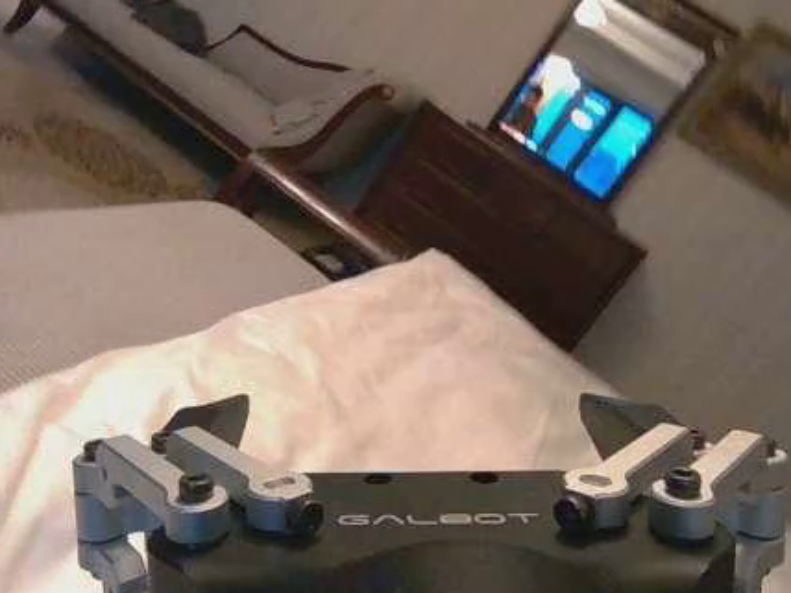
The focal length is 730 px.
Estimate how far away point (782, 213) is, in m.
3.27
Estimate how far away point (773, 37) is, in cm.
321.9
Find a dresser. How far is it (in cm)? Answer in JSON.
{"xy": [457, 191], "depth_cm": 316.9}
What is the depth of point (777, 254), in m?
3.29
